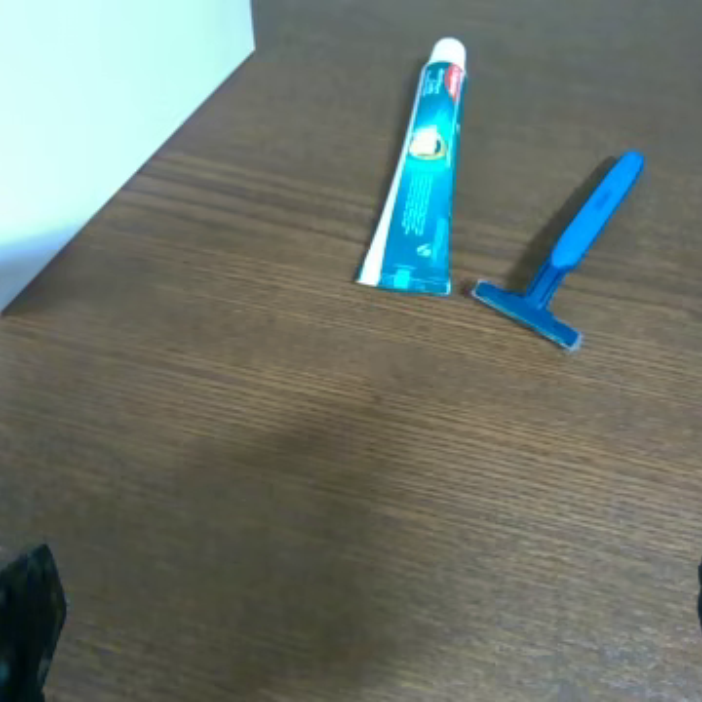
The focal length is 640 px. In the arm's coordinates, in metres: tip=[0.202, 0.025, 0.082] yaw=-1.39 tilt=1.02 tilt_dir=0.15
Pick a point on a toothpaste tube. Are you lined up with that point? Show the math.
Toothpaste tube: at (406, 256)
Spot straight below the gripper: (345, 666)
Offset right in the image ~ 0.020 m
Offset up in the image ~ 0.141 m
Image right, in the arm's axes = (cos(yaw), sin(yaw)) = (cos(-1.39), sin(-1.39)) = (0.180, -0.984)
Image up, in the arm's axes = (-sin(yaw), cos(yaw)) = (0.984, 0.180)
Move = offset right * image right + offset up * image up = 0.020 * (0.180, -0.984) + 0.141 * (0.984, 0.180) = (0.142, 0.006) m
New position = tip + move = (0.202, 0.025) + (0.142, 0.006) = (0.344, 0.031) m
Distance to move = sqrt(0.142**2 + 0.006**2) = 0.142 m
Lined up (within 0.02 m)? 0.142 >= 0.02, so no
